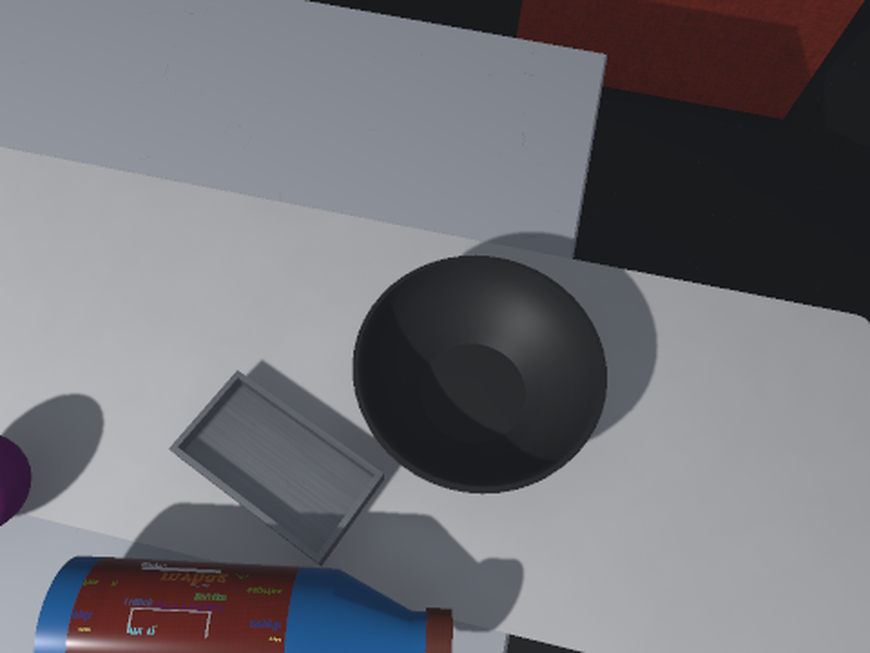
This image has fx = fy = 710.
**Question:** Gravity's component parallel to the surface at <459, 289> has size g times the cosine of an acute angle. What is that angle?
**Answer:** 38 deg

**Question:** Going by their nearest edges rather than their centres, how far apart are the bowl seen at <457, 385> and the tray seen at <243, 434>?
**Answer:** 0.7 inches

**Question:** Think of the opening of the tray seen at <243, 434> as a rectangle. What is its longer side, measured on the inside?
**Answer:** 4.1 inches

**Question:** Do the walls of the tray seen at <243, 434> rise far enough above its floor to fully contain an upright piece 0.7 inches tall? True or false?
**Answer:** false

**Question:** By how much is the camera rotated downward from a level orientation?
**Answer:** 64 deg

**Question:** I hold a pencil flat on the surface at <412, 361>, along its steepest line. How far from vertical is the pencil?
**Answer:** 57 deg

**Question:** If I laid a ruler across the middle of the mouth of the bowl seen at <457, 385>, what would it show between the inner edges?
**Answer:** 5.5 inches

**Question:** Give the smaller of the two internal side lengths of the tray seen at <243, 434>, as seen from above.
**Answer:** 2.1 inches

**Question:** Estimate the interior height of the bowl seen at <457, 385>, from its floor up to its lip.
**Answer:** 1.7 inches

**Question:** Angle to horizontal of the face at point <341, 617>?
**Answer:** 29 deg

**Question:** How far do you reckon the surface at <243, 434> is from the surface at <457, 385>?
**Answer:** 5.3 inches

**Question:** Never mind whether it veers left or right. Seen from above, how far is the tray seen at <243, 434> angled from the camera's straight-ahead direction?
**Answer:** 60 deg

